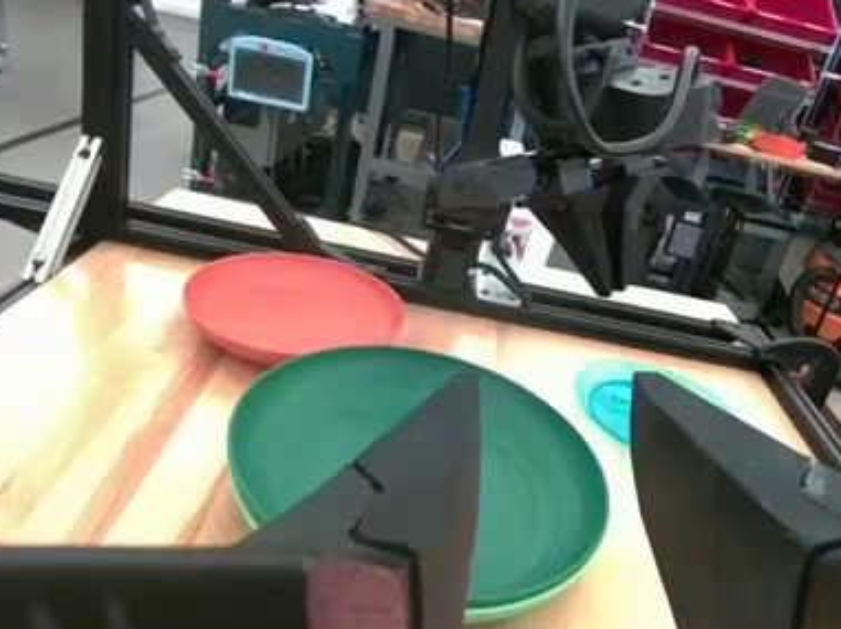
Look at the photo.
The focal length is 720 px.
Prompt: Under 80 cm from my fingertips to the dark green plate at (329, 398)?
Response: yes

